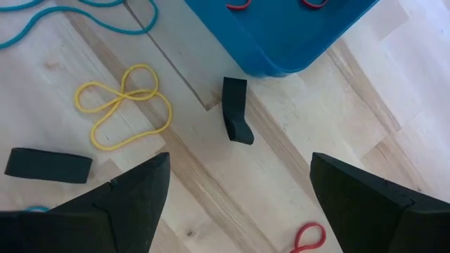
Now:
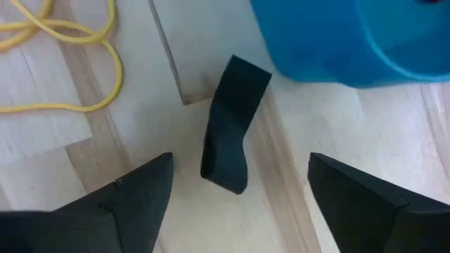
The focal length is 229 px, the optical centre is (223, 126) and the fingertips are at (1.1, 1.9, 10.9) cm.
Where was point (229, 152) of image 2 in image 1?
[239, 125]
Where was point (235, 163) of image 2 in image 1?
[244, 130]
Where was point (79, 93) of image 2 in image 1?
[152, 124]
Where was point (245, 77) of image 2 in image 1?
[233, 86]
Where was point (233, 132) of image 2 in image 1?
[238, 115]
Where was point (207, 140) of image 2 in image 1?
[226, 124]
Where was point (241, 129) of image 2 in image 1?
[241, 113]
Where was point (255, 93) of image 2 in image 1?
[241, 92]
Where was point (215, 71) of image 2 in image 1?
[216, 87]
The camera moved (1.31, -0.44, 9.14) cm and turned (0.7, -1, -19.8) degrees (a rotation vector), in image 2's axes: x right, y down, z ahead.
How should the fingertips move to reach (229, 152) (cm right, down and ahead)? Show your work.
Match in image 1: (239, 125)
Lens distortion: small
With the camera's turn undone = (239, 125) rotated by (-0.7, 1, 19.8) degrees = (242, 134)
Disparity in y = 134 - 152 = -18 px
Pixels from centre = 134 - 126 = 8 px
Depth = (focal length · move down - pixels from centre · move ahead) / disparity = (229 · (-0.44) - 8 · 9.14) / (-18) = (-100.76 - 73.12) / (-18) = -173.88 / (-18) = 9.7 cm
Right of the camera = (x - centre x) · depth / focal length = (229 - 223) · 9.7 / 229 = 0.3 cm
Down from the camera = (y - centre y) · depth / focal length = (152 - 126) · 9.7 / 229 = 1.1 cm
Offset = (right, down, depth) - fingertips = (0.3, 1.1, 9.7) - (1.1, 1.9, 10.9) = (-0.8, -0.8, -1.2) cm
Between the fingers? maybe
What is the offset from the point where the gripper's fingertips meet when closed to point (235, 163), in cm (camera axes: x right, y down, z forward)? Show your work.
Match in image 1: (244, 130)
Lens distortion: small
With the camera's turn undone = (244, 130) rotated by (-0.7, 1, 19.8) degrees = (245, 140)
Disparity in y = 140 - 163 = -23 px
Pixels from centre = 140 - 126 = 14 px
Depth = (focal length · move down - pixels from centre · move ahead) / disparity = (229 · (-0.44) - 14 · 9.14) / (-23) = (-100.76 - 127.96) / (-23) = -228.72 / (-23) = 9.9 cm
Right of the camera = (x - centre x) · depth / focal length = (235 - 223) · 9.9 / 229 = 0.5 cm
Down from the camera = (y - centre y) · depth / focal length = (163 - 126) · 9.9 / 229 = 1.6 cm
Offset = (right, down, depth) - fingertips = (0.5, 1.6, 9.9) - (1.1, 1.9, 10.9) = (-0.6, -0.3, -1.0) cm
Between the fingers? yes
